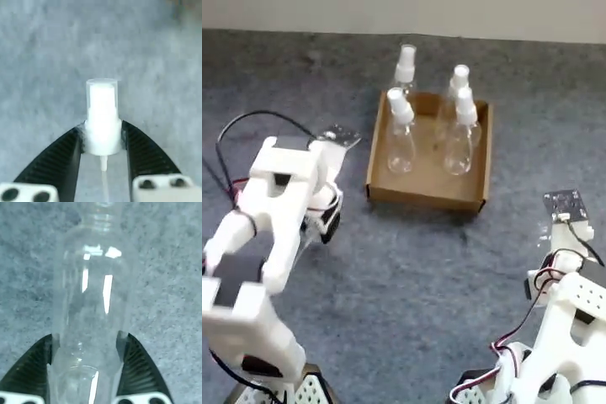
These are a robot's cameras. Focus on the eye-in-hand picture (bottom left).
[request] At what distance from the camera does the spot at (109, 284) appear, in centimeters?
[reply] 12.8 cm
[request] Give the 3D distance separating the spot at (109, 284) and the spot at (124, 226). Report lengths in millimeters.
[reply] 40 mm
